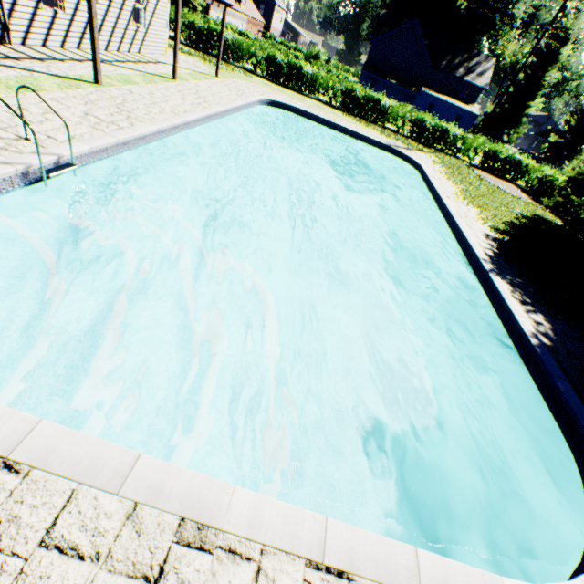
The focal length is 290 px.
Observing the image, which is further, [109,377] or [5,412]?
[109,377]

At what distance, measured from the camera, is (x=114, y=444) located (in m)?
2.41

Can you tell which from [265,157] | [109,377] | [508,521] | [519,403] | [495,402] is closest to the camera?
[109,377]

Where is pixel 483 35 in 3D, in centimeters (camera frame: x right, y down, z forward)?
(3611, -4852, 5516)

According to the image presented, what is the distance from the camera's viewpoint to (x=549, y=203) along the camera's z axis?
51.5ft

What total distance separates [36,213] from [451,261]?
11.0 m

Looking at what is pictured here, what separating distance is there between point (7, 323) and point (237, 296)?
3981 mm

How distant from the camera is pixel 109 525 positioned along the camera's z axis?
208cm

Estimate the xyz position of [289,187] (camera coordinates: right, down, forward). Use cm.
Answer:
(-12, -549, 1534)

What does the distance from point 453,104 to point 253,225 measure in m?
53.4

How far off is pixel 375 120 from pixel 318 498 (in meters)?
26.6

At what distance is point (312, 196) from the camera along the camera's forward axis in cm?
1541

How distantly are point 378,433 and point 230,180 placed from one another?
39.0 ft

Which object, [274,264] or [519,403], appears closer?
[519,403]

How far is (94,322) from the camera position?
161 inches

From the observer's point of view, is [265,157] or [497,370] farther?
[265,157]

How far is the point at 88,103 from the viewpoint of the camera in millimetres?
7750

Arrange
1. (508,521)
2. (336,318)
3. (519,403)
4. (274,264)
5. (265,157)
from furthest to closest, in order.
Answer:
(265,157) > (274,264) > (336,318) > (519,403) > (508,521)

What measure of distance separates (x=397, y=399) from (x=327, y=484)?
105 inches

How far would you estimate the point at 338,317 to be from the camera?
805 cm

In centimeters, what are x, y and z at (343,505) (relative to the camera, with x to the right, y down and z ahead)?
(79, 325, 446)

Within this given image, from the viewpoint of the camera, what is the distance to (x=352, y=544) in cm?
242

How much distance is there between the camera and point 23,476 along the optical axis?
213cm
